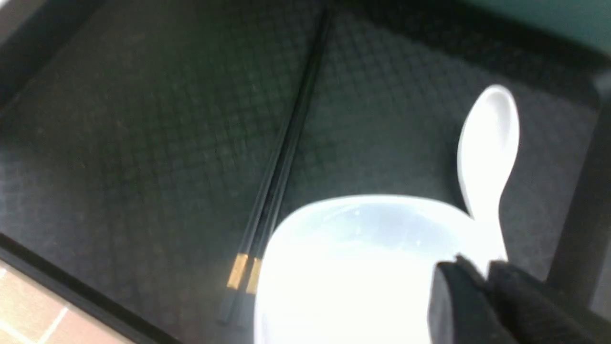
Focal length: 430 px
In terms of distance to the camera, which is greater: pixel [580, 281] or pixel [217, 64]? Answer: Pixel [217, 64].
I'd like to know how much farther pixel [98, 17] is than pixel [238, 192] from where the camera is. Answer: ~6.0 centimeters.
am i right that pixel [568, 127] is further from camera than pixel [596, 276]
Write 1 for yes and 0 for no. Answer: 1
